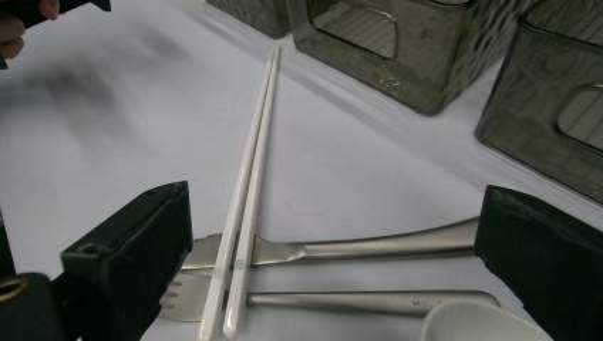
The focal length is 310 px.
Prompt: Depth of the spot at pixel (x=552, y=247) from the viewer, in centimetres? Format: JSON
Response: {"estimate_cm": 6.7}

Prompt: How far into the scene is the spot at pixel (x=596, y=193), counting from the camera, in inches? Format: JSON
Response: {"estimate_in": 6.1}

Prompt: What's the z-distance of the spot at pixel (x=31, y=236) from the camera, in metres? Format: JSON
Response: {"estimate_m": 0.209}

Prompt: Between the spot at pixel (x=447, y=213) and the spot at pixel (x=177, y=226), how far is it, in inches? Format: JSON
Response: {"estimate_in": 5.7}

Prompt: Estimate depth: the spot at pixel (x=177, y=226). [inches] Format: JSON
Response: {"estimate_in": 3.1}

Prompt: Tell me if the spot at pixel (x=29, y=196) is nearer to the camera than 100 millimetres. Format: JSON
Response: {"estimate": false}

